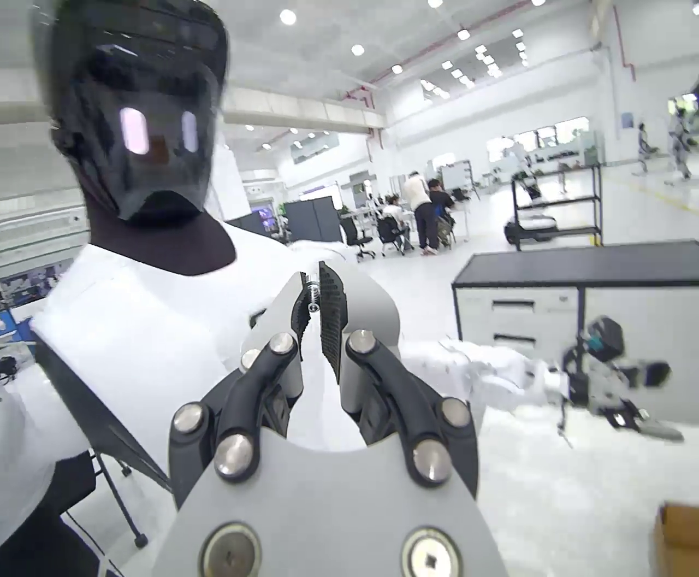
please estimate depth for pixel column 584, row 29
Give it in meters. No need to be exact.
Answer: 4.2
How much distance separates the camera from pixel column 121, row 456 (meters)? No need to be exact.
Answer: 0.2
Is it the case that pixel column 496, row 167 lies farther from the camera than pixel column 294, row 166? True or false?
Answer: false
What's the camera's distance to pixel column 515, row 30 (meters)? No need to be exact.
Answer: 4.9
